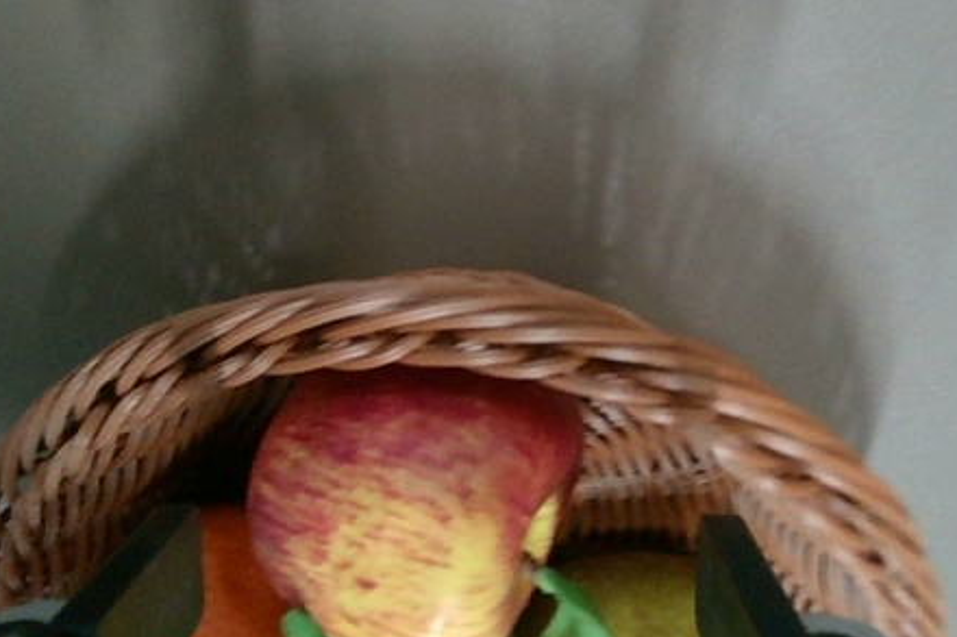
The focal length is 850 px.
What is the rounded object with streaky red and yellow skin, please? It appears to be an apple, possibly an artificial one.
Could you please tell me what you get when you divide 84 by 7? It is 12.
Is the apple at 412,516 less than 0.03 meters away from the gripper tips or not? Yes
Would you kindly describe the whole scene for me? A brown woven basket holding colourful produce-like items sits on a plain greyish surface, with a soft shadow spread out beyond its rim. Two dark gripper fingers reach in from the bottom edge of the view.
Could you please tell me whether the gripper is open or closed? The gripper is open, with its two dark fingers held well apart.
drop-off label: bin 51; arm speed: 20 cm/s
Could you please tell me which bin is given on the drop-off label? Bin 51
